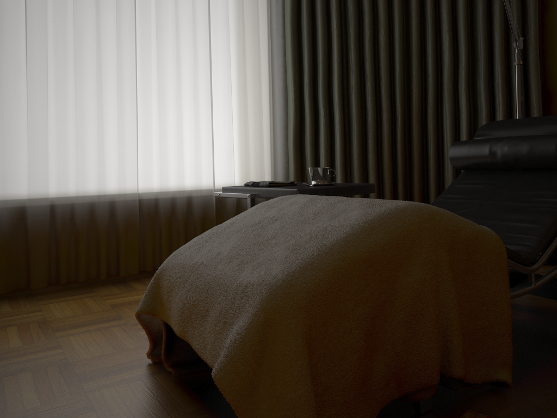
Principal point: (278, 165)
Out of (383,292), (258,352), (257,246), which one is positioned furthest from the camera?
(257,246)

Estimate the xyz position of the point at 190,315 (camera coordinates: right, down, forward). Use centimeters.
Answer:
(-22, 37, 118)

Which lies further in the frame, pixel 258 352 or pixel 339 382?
pixel 339 382

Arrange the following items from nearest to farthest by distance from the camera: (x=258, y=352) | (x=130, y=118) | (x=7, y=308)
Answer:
(x=258, y=352)
(x=7, y=308)
(x=130, y=118)

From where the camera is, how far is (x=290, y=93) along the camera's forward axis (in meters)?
3.12

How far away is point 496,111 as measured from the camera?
2.85 meters

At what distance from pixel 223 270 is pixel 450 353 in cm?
58

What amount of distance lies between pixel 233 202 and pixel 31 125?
1181 mm

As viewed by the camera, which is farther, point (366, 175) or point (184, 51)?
point (366, 175)

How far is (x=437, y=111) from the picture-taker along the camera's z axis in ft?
9.80

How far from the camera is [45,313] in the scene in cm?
207

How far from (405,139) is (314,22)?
37.8 inches

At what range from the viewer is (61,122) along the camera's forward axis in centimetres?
244

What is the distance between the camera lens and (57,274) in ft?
8.02

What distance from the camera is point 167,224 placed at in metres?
2.73

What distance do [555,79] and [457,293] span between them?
7.36ft

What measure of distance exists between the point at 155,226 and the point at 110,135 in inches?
22.2

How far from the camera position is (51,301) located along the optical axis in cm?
225

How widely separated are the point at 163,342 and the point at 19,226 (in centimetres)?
134

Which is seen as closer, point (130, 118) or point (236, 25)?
point (130, 118)

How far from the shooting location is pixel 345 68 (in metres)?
3.08

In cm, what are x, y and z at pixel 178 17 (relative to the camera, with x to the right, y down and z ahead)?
(-58, -86, 279)

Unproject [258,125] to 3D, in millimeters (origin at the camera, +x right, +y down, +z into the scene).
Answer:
(-130, -257, 3072)
